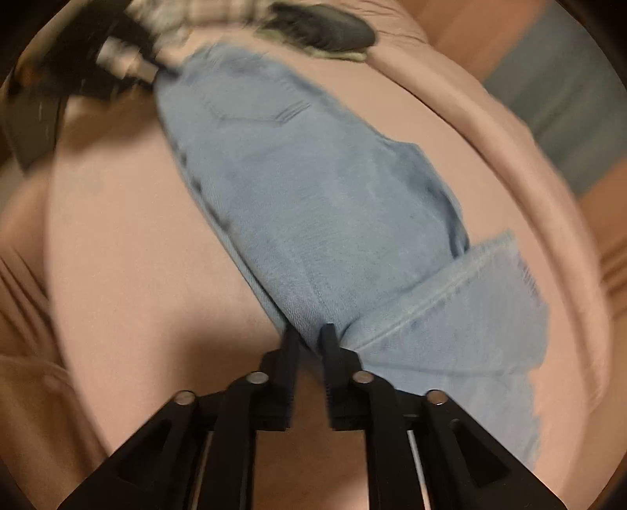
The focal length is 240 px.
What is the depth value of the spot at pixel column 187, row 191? 139 millimetres
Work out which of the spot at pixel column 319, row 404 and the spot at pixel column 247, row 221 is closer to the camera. The spot at pixel column 319, row 404
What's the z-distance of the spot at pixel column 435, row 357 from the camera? 142 millimetres
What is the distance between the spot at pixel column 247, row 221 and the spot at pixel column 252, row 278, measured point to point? 36 millimetres
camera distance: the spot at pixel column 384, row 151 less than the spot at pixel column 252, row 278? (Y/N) N
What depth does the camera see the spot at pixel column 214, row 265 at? 127 millimetres
